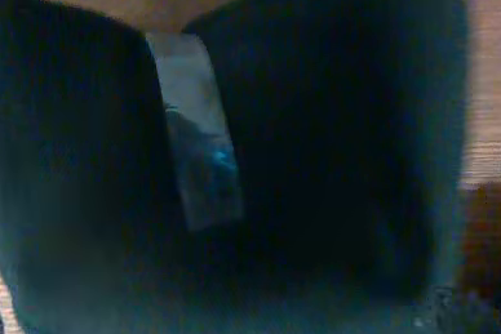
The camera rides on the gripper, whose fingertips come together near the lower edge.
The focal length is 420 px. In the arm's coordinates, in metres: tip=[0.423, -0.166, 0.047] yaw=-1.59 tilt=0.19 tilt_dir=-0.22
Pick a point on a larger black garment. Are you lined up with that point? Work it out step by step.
Larger black garment: pixel (257, 307)
Spot straight below the gripper: (199, 318)
Gap right in the picture ≈ 0.012 m
Gap up in the picture ≈ 0.004 m
Picture right, in the arm's axes = (cos(yaw), sin(yaw)) = (cos(-1.59), sin(-1.59)) = (-0.019, -1.000)
Picture up, in the arm's axes = (-sin(yaw), cos(yaw)) = (1.000, -0.019)
Move = gap right · picture right + gap up · picture up = 0.012 · (-0.019, -1.000) + 0.004 · (1.000, -0.019) = (0.004, -0.012) m
Target = tip + move = (0.423, -0.166) + (0.004, -0.012) = (0.427, -0.178) m
Length of the move = √(0.004² + (-0.012)²) = 0.013 m
Lined up (within 0.02 m)? 0.013 < 0.02, so yes
